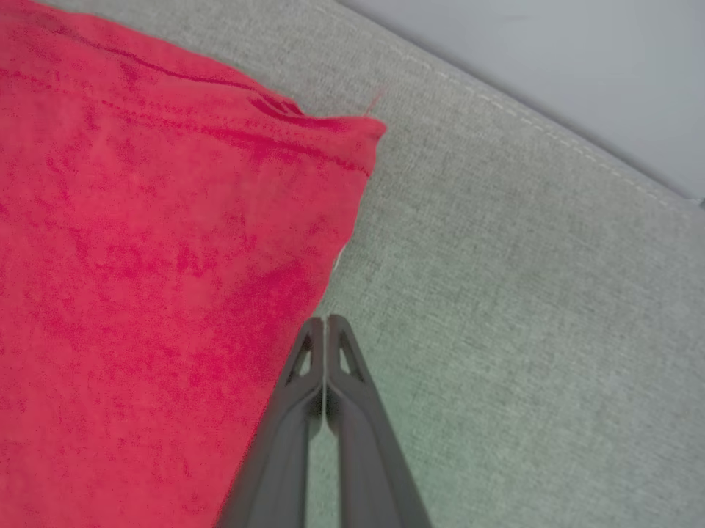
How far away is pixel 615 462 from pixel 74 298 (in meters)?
0.221

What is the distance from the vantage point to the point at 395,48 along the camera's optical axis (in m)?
0.156

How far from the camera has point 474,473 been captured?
0.476 feet

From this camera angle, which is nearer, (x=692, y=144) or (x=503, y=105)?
(x=503, y=105)

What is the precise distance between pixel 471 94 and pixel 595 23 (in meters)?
0.135

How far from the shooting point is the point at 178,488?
0.121 m

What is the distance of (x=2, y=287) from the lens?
0.370 feet

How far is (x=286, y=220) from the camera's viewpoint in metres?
0.134

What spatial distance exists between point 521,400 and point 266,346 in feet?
0.338

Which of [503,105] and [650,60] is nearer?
[503,105]

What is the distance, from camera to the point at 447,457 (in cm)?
14.4

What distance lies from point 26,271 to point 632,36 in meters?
0.332

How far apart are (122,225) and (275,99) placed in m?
0.074

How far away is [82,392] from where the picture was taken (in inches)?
4.58

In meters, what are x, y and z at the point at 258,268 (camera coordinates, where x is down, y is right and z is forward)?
(0.002, -0.035, 0.131)

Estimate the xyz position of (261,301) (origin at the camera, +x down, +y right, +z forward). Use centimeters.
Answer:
(1.4, -3.4, 13.1)

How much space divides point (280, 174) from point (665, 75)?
0.888ft

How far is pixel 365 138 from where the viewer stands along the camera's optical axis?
14.2 centimetres

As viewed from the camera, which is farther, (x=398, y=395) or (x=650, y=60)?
(x=650, y=60)

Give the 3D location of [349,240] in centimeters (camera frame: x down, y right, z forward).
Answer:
(-0.9, -0.2, 14.3)

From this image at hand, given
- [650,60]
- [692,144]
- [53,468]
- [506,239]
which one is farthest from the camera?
[692,144]

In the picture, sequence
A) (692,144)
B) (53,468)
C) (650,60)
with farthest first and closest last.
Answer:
(692,144), (650,60), (53,468)

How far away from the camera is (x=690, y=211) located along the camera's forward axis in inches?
6.95
